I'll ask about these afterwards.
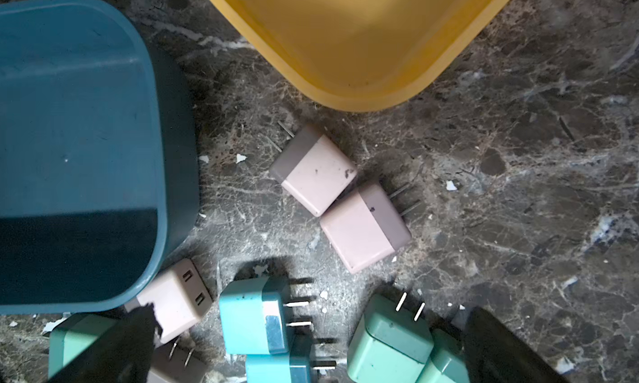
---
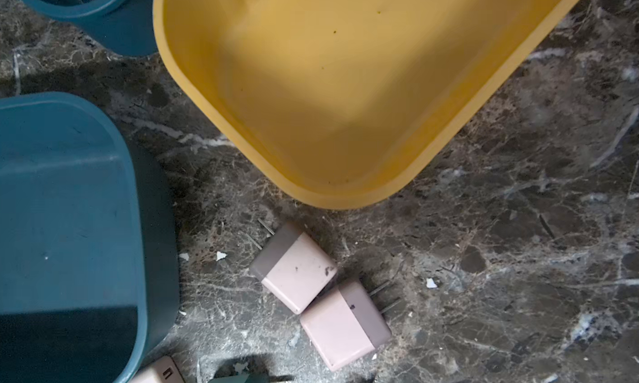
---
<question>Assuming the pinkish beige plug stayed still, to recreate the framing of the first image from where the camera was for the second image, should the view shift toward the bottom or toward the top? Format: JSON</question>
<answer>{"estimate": "toward the bottom"}</answer>
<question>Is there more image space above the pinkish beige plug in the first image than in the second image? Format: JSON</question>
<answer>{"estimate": "no"}</answer>
